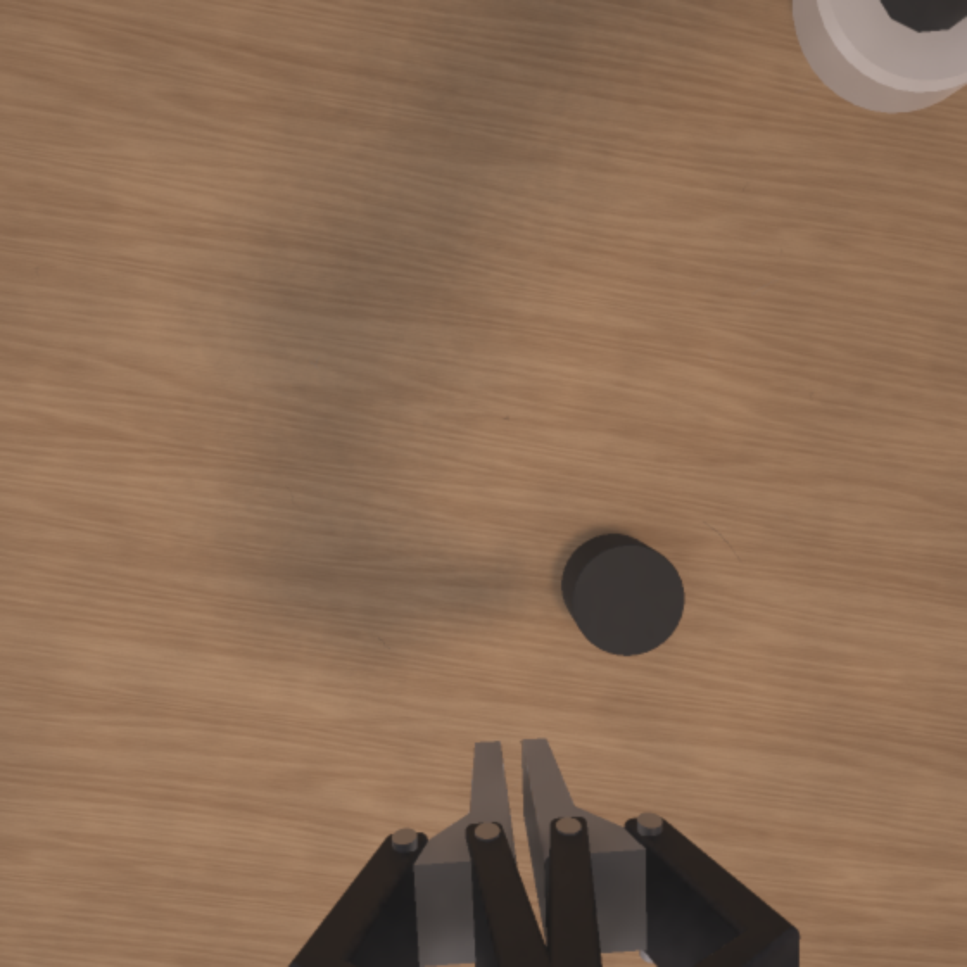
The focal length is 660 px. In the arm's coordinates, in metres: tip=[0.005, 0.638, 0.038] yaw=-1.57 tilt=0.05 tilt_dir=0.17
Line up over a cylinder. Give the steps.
Cylinder: at (622, 594)
Going straight down, the gripper lands at: (488, 622)
Gap right in the image ≈ 0.053 m
Gap up in the image ≈ 0.017 m
Image right, in the arm's axes = (cos(yaw), sin(yaw)) = (cos(-1.57), sin(-1.57)) = (0.001, -1.000)
Image up, in the arm's axes = (-sin(yaw), cos(yaw)) = (1.000, 0.001)
Move = gap right · image right + gap up · image up = 0.053 · (0.001, -1.000) + 0.017 · (1.000, 0.001) = (0.017, -0.053) m
New position = tip + move = (0.005, 0.638) + (0.017, -0.053) = (0.022, 0.585) m
Distance to move = √(0.017² + (-0.053)²) = 0.056 m
Lined up to begin with (within 0.02 m)? 0.056 ≥ 0.02, so no
